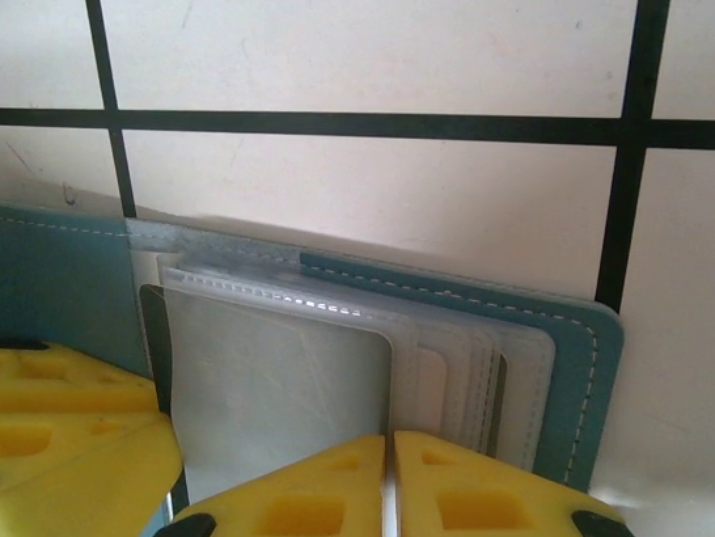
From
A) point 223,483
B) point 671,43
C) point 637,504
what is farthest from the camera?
point 223,483

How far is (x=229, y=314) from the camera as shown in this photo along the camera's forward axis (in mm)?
98

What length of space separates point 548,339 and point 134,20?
0.315 ft

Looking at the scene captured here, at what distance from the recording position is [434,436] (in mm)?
85

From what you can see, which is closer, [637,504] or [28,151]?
[637,504]

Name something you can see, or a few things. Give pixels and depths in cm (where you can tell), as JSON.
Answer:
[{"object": "cards", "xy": [465, 375], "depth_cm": 8.5}, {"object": "clear sleeve", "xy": [282, 384]}]

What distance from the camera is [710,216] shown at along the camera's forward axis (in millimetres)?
71

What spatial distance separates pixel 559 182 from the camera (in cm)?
7.8

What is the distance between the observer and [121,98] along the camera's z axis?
0.355 ft

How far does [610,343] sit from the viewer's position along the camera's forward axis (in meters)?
0.08

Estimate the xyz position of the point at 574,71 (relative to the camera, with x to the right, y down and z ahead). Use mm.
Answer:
(31, -28, 72)

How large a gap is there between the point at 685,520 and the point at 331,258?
0.254ft

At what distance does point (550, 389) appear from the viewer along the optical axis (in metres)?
0.08

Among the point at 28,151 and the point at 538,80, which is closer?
the point at 538,80

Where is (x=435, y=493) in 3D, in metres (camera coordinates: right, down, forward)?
(0.010, 0.030, 0.068)

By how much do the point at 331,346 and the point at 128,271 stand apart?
52 mm

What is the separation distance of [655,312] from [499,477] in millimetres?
35

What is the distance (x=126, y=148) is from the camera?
0.368 feet
